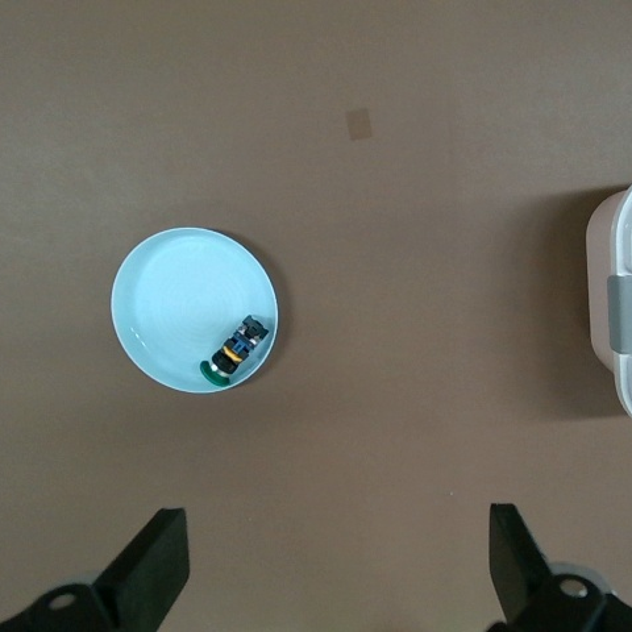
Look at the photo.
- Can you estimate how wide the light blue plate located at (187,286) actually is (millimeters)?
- I'd put it at 185 mm.
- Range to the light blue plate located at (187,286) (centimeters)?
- Maybe 56.6 cm.
